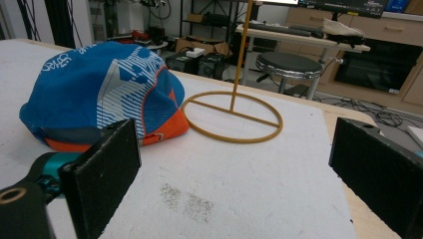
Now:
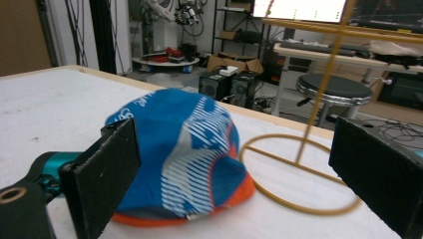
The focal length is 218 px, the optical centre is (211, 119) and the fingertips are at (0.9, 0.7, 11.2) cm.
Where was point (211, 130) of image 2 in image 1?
[140, 67]
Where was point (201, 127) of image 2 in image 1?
[130, 64]
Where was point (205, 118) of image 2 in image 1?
[137, 60]
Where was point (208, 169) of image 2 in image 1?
[140, 103]
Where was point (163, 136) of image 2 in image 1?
[93, 67]
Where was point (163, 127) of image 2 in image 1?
[94, 63]
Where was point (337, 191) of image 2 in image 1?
[261, 128]
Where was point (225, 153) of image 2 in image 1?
[153, 87]
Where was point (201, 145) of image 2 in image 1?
[130, 78]
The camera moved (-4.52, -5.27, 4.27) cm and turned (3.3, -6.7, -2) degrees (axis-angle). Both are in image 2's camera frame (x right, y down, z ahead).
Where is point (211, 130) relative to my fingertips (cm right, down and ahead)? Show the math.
Same point in image 1: (140, 67)
Lens distortion: small
Without the rotation = (140, 67) rotated by (-3.3, 6.7, 2) degrees = (169, 80)
Parallax in y = 80 − 130 = -50 px
Pixels from centre = 80 − 119 = -39 px
Depth = (focal length × move down − pixels from centre × move ahead) ÷ parallax = (218 × (-5.27) − (-39) × 4.27) ÷ (-50) = (-1148.86 − (-166.53)) ÷ (-50) = -982.33 ÷ (-50) = 19.6 cm
Right of the camera = (x − centre x) × depth ÷ focal length = (211 − 211) × 19.6 ÷ 218 = 0.0 cm
Down from the camera = (y − centre y) × depth ÷ focal length = (130 − 119) × 19.6 ÷ 218 = 1.0 cm
Offset = (right, down, depth) − fingertips = (0.0, 1.0, 19.6) − (0.9, 0.7, 11.2) = (-0.9, 0.3, 8.4) cm
Between the fingers? no
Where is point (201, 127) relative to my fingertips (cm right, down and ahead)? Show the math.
Same point in image 1: (130, 64)
Lens distortion: small
Without the rotation = (130, 64) rotated by (-3.3, 6.7, 2) degrees = (160, 77)
Parallax in y = 77 − 127 = -50 px
Pixels from centre = 77 − 119 = -42 px
Depth = (focal length × move down − pixels from centre × move ahead) ÷ parallax = (218 × (-5.27) − (-42) × 4.27) ÷ (-50) = (-1148.86 − (-179.34)) ÷ (-50) = -969.52 ÷ (-50) = 19.4 cm
Right of the camera = (x − centre x) × depth ÷ focal length = (201 − 211) × 19.4 ÷ 218 = -0.9 cm
Down from the camera = (y − centre y) × depth ÷ focal length = (127 − 119) × 19.4 ÷ 218 = 0.7 cm
Offset = (right, down, depth) − fingertips = (-0.9, 0.7, 19.4) − (0.9, 0.7, 11.2) = (-1.8, 0.0, 8.2) cm
Between the fingers? no
